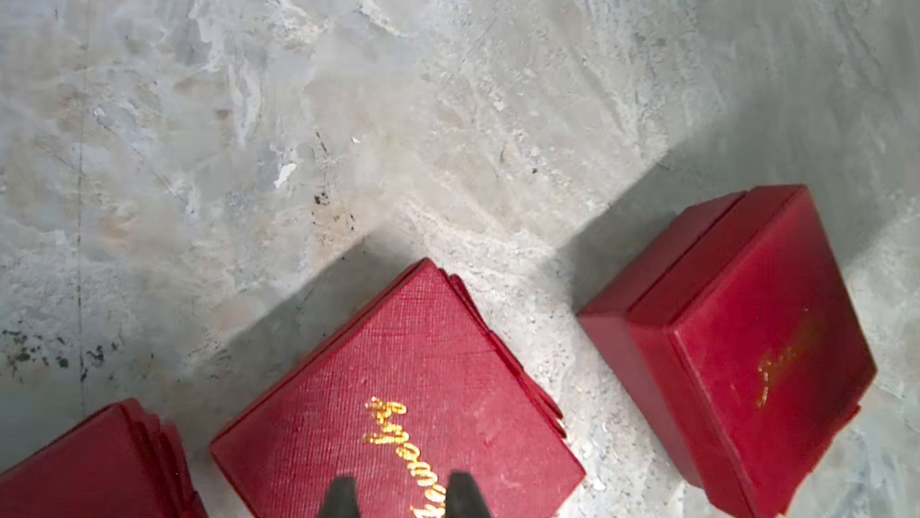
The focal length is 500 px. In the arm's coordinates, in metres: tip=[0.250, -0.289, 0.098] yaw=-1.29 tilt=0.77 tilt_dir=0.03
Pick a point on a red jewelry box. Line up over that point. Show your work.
Red jewelry box: pixel (721, 326)
Spot straight below the gripper: (358, 443)
Gap right in the image ≈ 0.125 m
Gap up in the image ≈ 0.032 m
Image right, in the arm's axes = (cos(yaw), sin(yaw)) = (cos(-1.29), sin(-1.29)) = (0.277, -0.961)
Image up, in the arm's axes = (-sin(yaw), cos(yaw)) = (0.961, 0.277)
Move = gap right · image right + gap up · image up = 0.125 · (0.277, -0.961) + 0.032 · (0.961, 0.277) = (0.065, -0.111) m
Target = tip + move = (0.250, -0.289) + (0.065, -0.111) = (0.315, -0.400) m
Length of the move = √(0.065² + (-0.111)²) = 0.129 m
Lined up to begin with (within 0.02 m)? 0.129 ≥ 0.02, so no
